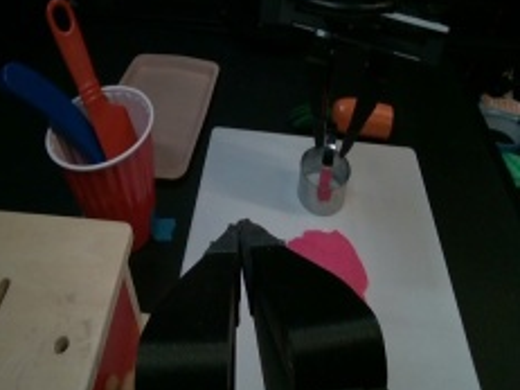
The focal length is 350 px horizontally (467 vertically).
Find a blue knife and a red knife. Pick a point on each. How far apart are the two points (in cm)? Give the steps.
Blue knife: pixel (46, 91), depth ≈ 30.1 cm
Red knife: pixel (77, 55), depth ≈ 32.0 cm
Gap across the image ≈ 3.4 cm
Depth gap = 32.0 − 30.1 = 1.9 cm
Distance = √(gap across the image² + depth gap²) = √(3.4² + 1.9²) = 3.9 cm
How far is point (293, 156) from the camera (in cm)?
44.9
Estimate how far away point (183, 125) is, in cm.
49.2
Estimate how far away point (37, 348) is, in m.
0.202
